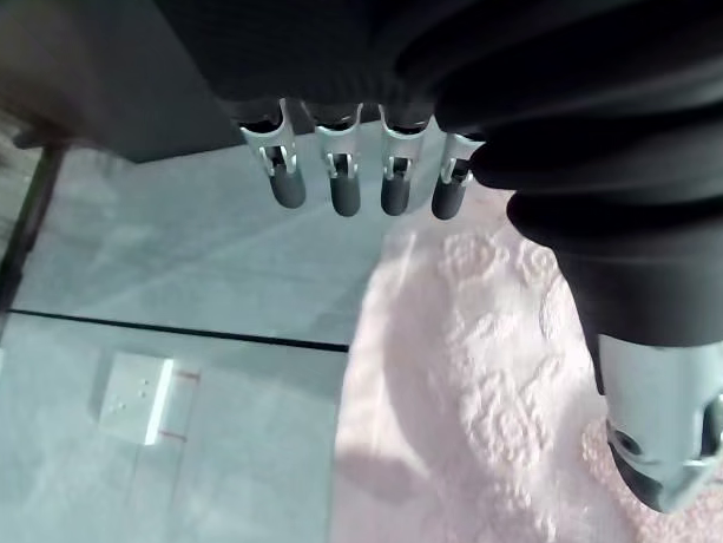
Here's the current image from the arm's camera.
Query: Is pixel [270, 106] nearer to the point the photo was taken from than pixel [393, 143]?
Result: yes
Query: Answer this for the image: pixel [668, 86] closer to the camera than pixel [651, 345]?
Result: yes
Query: does the camera sit more than 60 mm from pixel [695, 527]
Result: yes
Query: How much distance separates the camera from pixel [652, 427], in mm?
Result: 79 mm
Query: Can you tell how far pixel [642, 246] is from the camera, in mm?
Result: 51 mm
